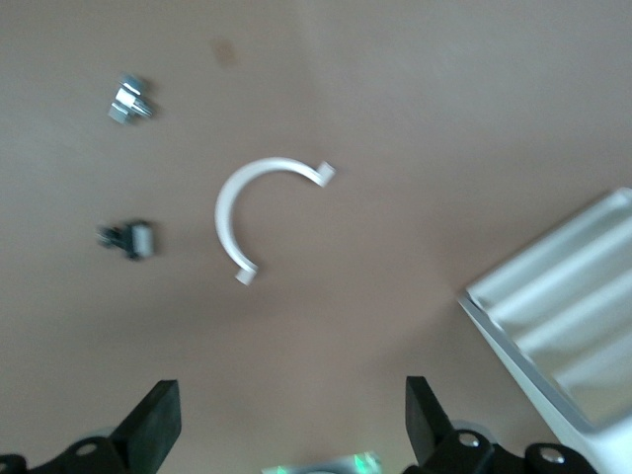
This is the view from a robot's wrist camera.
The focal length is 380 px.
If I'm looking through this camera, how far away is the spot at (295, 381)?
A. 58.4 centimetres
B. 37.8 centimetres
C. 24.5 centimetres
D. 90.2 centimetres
A. 58.4 centimetres
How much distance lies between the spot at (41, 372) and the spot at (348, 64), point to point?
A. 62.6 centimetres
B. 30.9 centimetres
A. 62.6 centimetres
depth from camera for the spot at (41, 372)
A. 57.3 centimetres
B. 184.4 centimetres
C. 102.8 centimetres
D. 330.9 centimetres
A. 57.3 centimetres
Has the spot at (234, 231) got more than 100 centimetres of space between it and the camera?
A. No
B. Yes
A. No
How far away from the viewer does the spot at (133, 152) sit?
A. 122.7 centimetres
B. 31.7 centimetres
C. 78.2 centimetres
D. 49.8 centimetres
D. 49.8 centimetres
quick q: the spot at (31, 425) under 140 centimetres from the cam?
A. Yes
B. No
A. Yes
